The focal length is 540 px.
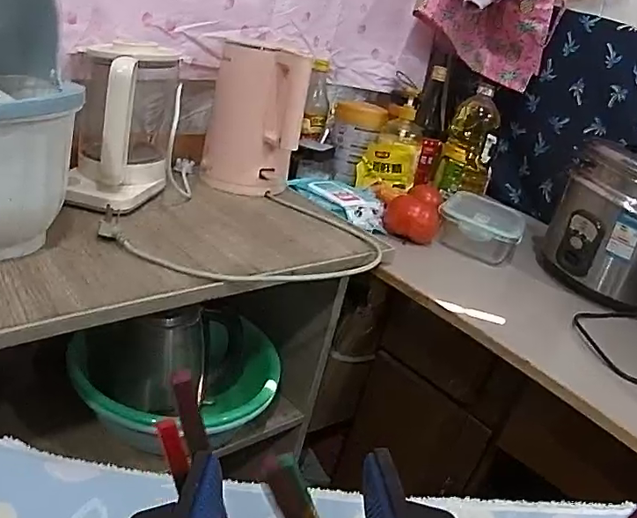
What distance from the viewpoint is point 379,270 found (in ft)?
2.629

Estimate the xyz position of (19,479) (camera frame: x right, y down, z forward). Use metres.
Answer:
(-0.229, 0.163, 0.343)

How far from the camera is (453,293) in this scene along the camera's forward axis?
0.775m

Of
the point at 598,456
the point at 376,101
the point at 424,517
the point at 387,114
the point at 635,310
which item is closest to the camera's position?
the point at 424,517

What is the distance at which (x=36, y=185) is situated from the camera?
50.8cm

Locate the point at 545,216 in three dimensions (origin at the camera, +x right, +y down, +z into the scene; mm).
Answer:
(558, -115, 1250)

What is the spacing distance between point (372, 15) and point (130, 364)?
2.908ft

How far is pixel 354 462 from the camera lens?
1089 millimetres

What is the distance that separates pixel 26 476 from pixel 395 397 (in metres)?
0.729

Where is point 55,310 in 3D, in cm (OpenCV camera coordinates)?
(-25.1, 4.5, 47.5)

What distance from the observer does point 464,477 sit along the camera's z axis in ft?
2.904

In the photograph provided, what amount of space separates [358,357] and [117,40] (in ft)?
2.288

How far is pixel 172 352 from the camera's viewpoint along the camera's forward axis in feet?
2.508

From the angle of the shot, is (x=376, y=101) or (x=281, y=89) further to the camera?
(x=376, y=101)

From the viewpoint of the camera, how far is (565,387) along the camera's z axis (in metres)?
0.608

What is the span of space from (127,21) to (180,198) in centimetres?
29.8

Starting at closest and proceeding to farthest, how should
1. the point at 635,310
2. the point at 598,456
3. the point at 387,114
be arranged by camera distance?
the point at 598,456 → the point at 635,310 → the point at 387,114

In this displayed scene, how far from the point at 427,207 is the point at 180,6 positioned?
0.529 m

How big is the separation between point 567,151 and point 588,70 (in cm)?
19.9

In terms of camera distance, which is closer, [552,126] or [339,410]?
[339,410]

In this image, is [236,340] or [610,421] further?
[236,340]

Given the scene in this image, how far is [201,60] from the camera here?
34.50 inches

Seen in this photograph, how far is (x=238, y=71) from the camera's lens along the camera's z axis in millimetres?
805
